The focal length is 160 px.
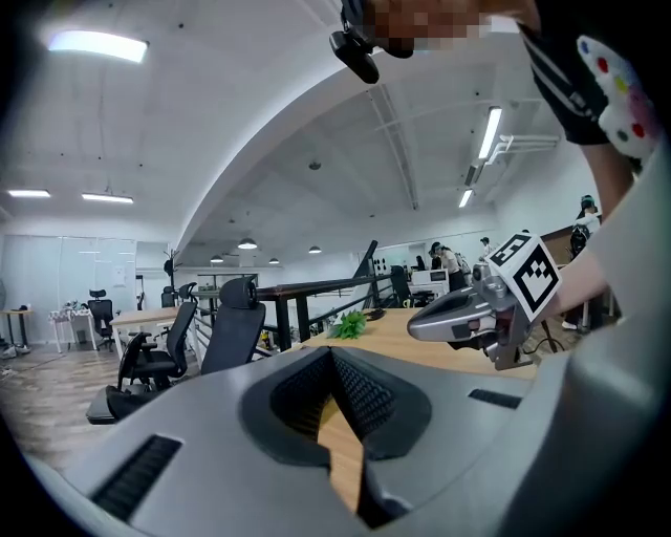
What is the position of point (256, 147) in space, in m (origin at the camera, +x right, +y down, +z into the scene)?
(-0.658, -1.022, 1.060)

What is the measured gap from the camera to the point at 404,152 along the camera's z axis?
107.80 inches

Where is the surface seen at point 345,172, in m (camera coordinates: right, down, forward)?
(0.275, -2.425, 3.628)

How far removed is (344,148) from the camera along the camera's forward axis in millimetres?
2833

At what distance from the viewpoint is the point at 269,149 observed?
1.119 metres

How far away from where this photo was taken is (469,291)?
18.5 centimetres

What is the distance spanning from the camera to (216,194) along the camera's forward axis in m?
1.569

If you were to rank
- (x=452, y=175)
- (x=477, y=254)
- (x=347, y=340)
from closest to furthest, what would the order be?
1. (x=347, y=340)
2. (x=452, y=175)
3. (x=477, y=254)

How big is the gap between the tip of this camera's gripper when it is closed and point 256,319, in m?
0.636

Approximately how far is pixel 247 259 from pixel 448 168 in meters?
7.445

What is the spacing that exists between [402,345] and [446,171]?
4876 millimetres

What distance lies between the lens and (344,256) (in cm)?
572.3

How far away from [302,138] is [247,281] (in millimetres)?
3116

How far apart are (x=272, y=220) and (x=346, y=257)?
314.9cm

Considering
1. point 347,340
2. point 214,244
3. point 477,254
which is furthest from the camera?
point 214,244

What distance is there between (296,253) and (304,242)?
1.766 ft

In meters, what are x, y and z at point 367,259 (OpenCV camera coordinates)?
(0.226, -0.061, 1.071)

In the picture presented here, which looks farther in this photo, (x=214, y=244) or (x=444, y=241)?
(x=214, y=244)

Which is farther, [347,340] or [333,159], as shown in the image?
[333,159]

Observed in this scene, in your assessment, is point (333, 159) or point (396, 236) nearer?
point (333, 159)

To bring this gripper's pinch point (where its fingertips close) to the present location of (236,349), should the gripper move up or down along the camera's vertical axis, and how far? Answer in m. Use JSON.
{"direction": "down", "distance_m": 0.310}

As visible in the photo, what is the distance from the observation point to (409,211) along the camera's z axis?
17.798ft

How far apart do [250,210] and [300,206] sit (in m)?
1.684

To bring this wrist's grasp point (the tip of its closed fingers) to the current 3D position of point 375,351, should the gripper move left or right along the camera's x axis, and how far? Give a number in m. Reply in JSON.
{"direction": "right", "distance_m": 0.141}

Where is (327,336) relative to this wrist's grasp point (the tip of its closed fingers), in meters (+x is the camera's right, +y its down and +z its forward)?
(-0.041, 0.271, 0.612)

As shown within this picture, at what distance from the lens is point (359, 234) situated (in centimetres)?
576.6

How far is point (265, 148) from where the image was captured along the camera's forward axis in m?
1.098
